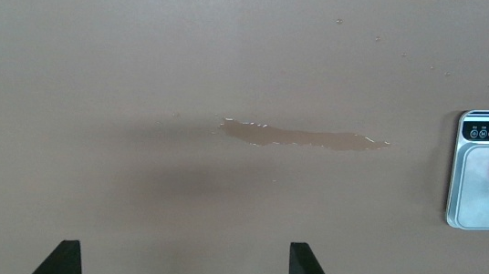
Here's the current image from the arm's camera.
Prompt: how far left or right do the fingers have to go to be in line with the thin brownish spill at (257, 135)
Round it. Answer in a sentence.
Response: The lateral offset of the thin brownish spill at (257, 135) from the gripper fingertips is 9 centimetres right.

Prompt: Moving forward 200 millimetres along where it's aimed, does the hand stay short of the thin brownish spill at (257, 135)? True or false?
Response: True

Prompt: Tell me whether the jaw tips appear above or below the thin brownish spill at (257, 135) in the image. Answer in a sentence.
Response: The jaw tips appear below the thin brownish spill at (257, 135) in the image.

